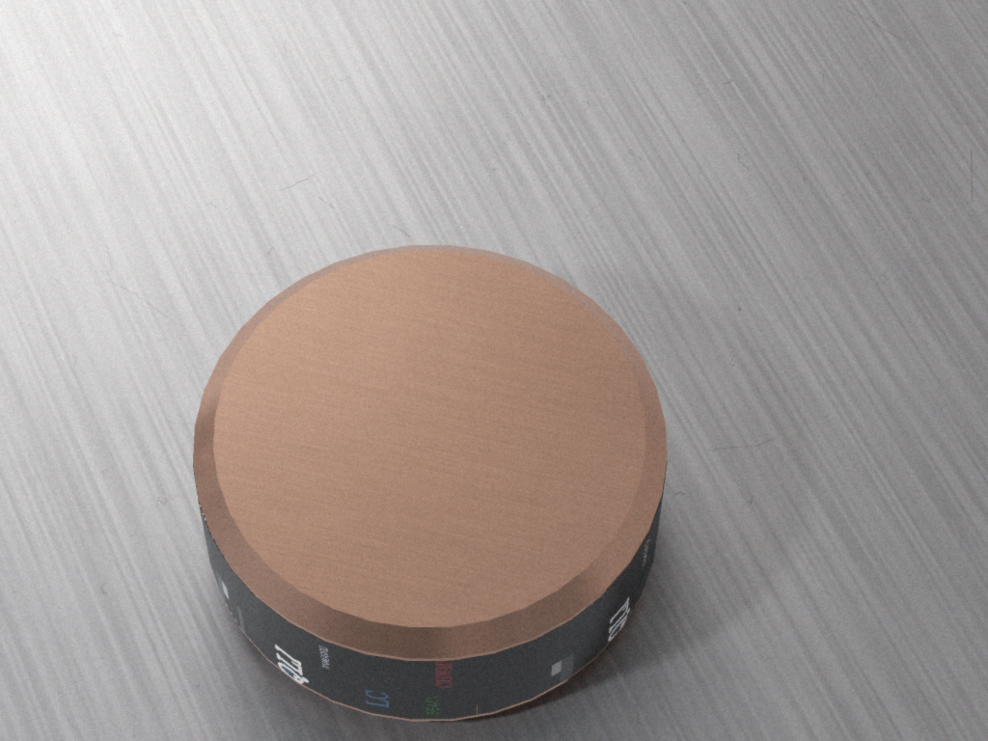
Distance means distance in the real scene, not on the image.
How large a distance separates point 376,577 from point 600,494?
0.042 m

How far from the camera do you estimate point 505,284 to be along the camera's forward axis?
0.474 meters

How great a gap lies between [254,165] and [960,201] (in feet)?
0.476

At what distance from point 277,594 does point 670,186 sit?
5.33 inches

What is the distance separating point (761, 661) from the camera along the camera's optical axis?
1.555ft

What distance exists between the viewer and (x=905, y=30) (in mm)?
550

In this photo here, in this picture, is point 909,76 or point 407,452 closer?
point 407,452

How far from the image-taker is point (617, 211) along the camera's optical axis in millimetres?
525

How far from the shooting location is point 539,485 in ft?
1.485

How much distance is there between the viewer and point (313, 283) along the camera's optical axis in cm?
47.4

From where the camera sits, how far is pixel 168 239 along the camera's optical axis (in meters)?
0.521

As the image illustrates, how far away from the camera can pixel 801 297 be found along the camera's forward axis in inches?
20.26

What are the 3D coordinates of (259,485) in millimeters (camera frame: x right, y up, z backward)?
(-41, -20, -452)

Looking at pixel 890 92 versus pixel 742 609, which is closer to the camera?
pixel 742 609

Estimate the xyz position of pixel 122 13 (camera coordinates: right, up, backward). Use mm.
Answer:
(-79, 76, -550)

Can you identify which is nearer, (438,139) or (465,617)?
(465,617)
